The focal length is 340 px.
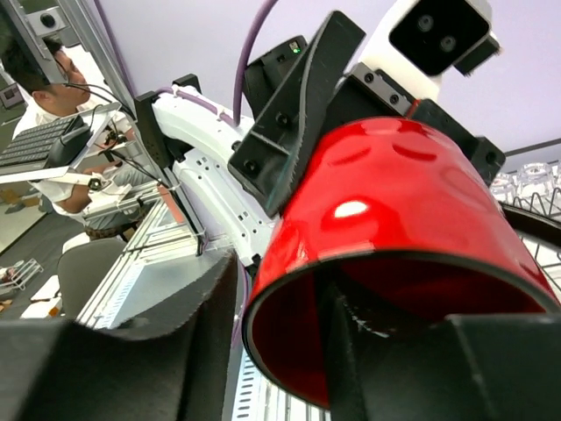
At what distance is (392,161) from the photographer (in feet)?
0.35

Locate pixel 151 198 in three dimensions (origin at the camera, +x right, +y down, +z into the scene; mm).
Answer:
(-497, -49, 1329)

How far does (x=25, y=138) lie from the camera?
0.77 meters

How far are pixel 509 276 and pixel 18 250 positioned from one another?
463.8 cm

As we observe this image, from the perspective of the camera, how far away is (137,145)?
0.80 m

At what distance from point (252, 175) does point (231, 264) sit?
56mm

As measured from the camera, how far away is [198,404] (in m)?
0.08

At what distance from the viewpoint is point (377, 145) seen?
117 mm

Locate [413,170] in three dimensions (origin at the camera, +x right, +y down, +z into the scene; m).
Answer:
(0.040, -0.012, 0.103)

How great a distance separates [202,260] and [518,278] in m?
0.82

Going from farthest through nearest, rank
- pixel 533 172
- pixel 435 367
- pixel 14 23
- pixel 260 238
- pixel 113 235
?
pixel 113 235, pixel 14 23, pixel 533 172, pixel 260 238, pixel 435 367

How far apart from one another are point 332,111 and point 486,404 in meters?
0.19

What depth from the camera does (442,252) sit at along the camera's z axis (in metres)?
0.08

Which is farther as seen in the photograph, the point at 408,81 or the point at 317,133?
the point at 408,81

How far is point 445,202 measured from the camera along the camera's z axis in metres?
0.09

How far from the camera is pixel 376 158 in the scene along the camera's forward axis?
0.364ft

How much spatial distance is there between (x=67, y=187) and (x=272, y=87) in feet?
4.77

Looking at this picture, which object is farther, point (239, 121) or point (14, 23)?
point (14, 23)

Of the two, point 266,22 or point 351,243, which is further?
point 266,22

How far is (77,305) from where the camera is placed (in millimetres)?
1127

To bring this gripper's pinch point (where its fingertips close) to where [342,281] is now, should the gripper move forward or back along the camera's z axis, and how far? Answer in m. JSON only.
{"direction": "back", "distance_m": 0.043}

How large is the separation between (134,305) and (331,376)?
796mm

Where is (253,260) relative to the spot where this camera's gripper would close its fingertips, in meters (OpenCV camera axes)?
(-0.036, 0.053, 0.370)

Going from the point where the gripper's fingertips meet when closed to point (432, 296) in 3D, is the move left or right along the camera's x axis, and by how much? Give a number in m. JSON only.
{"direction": "right", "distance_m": 0.057}

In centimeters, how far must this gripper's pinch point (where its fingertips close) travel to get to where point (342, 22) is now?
12.3

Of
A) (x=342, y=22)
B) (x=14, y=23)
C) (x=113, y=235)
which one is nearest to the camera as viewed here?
(x=342, y=22)

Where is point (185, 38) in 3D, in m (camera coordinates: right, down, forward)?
(-0.182, -0.336, 0.660)
